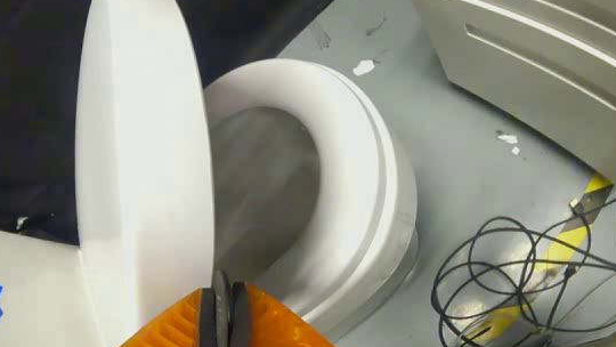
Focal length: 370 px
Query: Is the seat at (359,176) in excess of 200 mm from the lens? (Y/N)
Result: Y
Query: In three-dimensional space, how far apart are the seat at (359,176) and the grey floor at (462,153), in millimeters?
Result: approx. 472 mm
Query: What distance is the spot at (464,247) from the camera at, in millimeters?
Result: approx. 645 mm
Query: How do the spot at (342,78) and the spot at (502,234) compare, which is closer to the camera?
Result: the spot at (342,78)
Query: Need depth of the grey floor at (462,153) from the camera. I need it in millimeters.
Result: approx. 702 mm
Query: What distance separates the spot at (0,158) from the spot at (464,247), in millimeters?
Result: approx. 1173 mm
